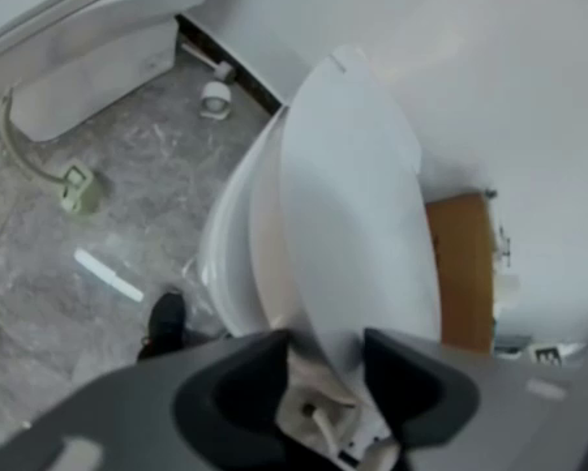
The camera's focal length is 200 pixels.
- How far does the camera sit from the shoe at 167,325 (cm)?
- 46 centimetres
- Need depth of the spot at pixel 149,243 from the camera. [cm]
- 53 centimetres
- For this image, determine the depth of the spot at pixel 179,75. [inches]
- 24 inches
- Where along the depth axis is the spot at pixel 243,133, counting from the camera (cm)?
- 74 centimetres
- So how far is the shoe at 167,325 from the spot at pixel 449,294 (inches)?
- 33 inches
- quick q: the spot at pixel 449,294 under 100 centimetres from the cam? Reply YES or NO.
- YES
